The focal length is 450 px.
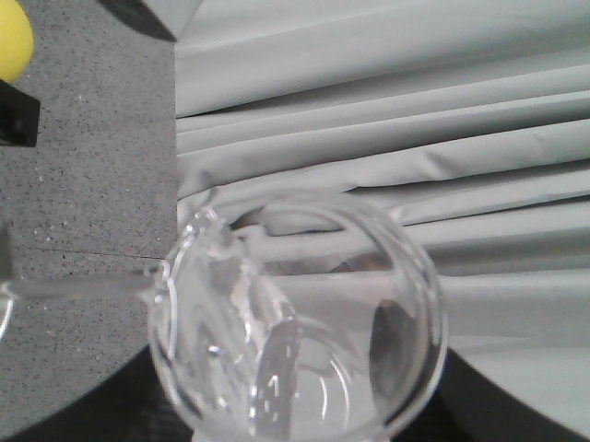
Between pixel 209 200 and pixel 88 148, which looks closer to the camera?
pixel 88 148

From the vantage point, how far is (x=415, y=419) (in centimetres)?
8.5

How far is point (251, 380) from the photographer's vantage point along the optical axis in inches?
3.39

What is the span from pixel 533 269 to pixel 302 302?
1.589 ft

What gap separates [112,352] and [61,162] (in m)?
0.196

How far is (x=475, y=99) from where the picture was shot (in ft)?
1.823

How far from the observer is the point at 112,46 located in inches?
20.16

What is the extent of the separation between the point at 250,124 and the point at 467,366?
56.5 cm

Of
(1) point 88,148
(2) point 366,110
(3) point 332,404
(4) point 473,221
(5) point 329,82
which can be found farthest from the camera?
(5) point 329,82

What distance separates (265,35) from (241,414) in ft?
2.105

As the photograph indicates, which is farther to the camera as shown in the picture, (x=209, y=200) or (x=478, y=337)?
(x=209, y=200)

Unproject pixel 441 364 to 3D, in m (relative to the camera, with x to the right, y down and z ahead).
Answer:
(0.026, 0.028, 0.083)

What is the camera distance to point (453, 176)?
552 millimetres

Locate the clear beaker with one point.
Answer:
(295, 322)

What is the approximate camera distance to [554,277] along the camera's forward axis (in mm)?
507

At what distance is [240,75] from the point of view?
64.1cm

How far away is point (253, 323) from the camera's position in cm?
9.4

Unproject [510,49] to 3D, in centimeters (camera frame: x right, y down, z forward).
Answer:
(27.4, -21.0, 58.8)
